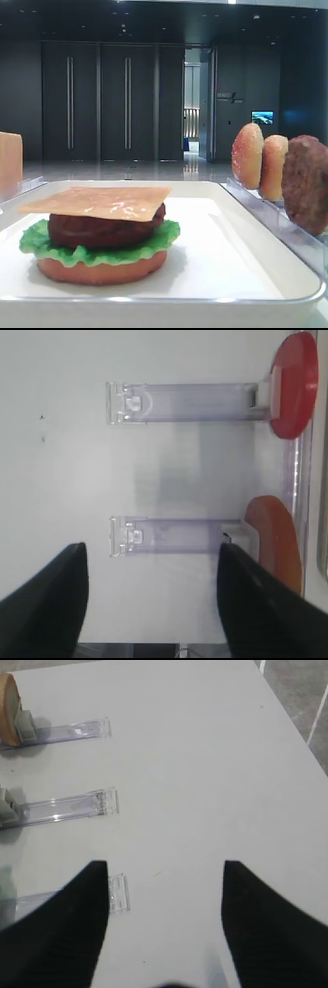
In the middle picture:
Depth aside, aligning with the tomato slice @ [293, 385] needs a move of 10.6 centimeters right and 4.3 centimeters up.
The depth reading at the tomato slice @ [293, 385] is 25.1 centimeters.
